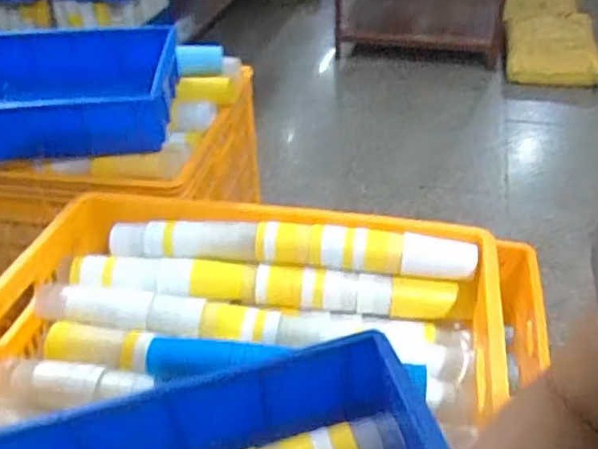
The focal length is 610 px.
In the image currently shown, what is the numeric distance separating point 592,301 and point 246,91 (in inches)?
46.18

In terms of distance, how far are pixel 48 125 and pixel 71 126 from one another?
38 mm

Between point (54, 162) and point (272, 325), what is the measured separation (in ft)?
1.579

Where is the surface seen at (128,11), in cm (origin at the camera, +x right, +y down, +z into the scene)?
(-63.9, -79.9, 228.1)

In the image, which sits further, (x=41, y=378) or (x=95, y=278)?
(x=95, y=278)

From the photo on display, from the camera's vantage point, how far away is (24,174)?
3.433 ft

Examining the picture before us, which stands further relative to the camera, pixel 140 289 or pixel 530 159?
pixel 530 159

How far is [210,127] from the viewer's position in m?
1.161

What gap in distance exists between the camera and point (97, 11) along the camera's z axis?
7.152 ft

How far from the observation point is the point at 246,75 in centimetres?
130.5

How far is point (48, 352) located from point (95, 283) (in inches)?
4.34

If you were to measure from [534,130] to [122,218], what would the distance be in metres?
2.172

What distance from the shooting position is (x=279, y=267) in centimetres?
90.8

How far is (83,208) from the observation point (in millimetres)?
943

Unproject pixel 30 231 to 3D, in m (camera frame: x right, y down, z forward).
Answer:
(-0.502, 0.013, 1.142)

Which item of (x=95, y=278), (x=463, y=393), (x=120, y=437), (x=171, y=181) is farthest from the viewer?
(x=171, y=181)

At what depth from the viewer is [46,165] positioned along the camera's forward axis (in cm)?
102.9

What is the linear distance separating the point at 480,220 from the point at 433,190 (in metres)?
0.201

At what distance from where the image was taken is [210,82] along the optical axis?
4.020 ft

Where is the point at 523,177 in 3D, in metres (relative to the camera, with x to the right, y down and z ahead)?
(0.852, -0.181, 2.333)

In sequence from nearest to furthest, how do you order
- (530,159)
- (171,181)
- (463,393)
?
(463,393) → (171,181) → (530,159)

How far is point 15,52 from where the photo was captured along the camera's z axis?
1.137 m

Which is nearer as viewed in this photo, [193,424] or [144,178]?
[193,424]
